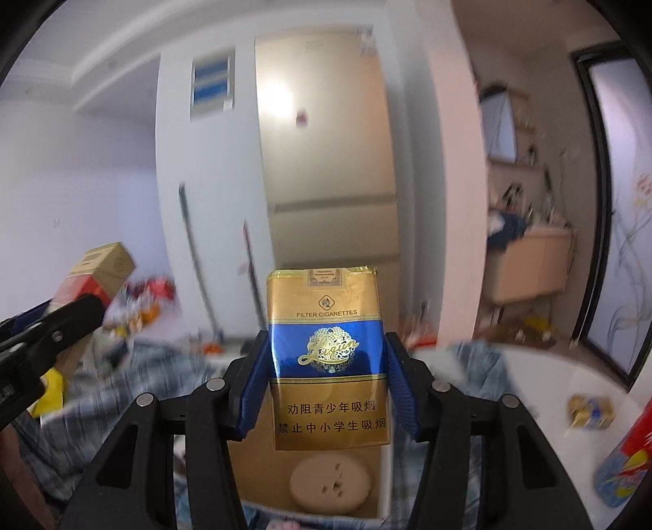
**Question:** Quick one: depth of the blue-and-gold soft cigarette pack?
**Answer:** ~0.100 m

**Question:** I need the width of the blue-and-gold soft cigarette pack.
**Answer:** ~0.049 m

